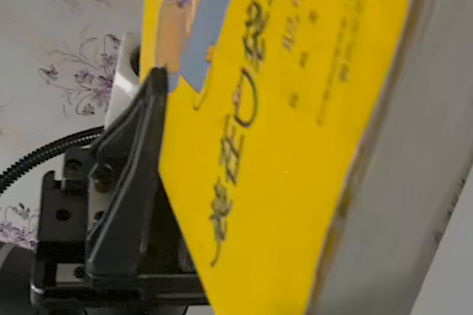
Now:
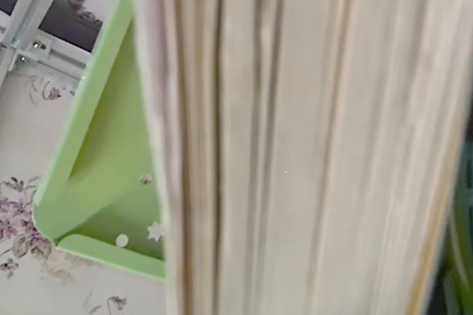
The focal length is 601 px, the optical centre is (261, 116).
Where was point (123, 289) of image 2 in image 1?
hidden
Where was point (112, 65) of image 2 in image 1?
out of view
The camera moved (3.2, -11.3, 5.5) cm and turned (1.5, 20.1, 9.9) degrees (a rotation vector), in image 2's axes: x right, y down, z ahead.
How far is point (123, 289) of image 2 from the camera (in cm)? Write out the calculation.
Same point in image 1: hidden, so can't triangulate
Estimated depth: about 83.6 cm
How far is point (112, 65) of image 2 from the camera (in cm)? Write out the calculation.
Same point in image 1: out of view, so can't triangulate
Estimated depth: about 27.6 cm
